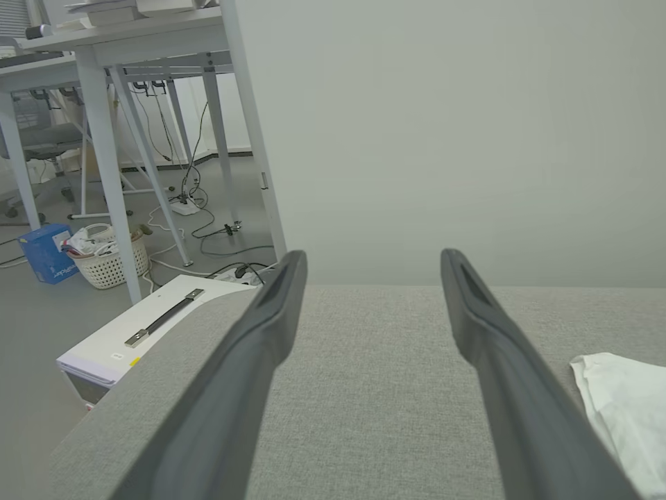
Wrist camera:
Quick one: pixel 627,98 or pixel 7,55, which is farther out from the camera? Pixel 7,55
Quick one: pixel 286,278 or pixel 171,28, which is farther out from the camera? Pixel 171,28
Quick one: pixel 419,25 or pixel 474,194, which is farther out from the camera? Pixel 474,194
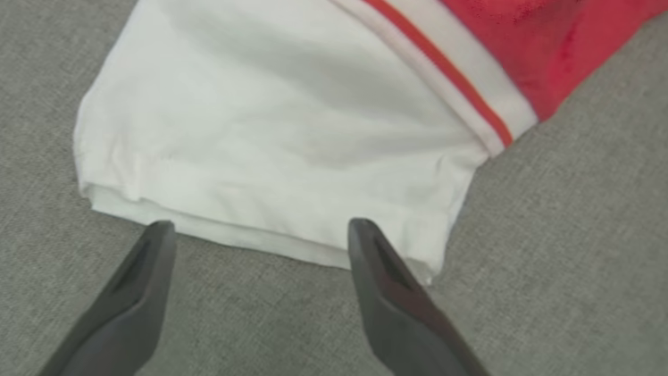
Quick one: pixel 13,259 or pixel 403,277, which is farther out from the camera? Pixel 13,259
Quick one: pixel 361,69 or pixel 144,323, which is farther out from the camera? Pixel 361,69
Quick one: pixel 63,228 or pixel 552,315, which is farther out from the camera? Pixel 552,315
